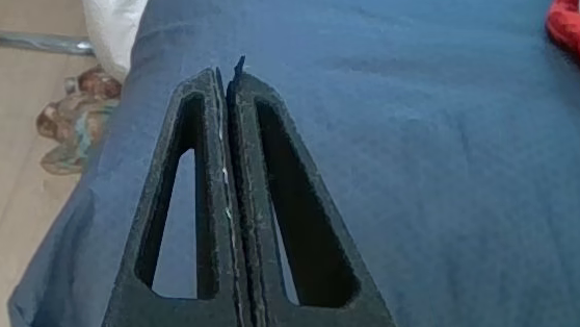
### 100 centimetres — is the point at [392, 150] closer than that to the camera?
yes

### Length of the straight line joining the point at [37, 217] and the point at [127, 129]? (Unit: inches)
around 26.2 inches

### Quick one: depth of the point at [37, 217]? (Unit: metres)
around 1.027 metres

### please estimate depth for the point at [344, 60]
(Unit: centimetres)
around 47.8 centimetres

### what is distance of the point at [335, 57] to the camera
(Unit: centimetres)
around 47.9 centimetres

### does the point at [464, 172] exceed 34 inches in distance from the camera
no

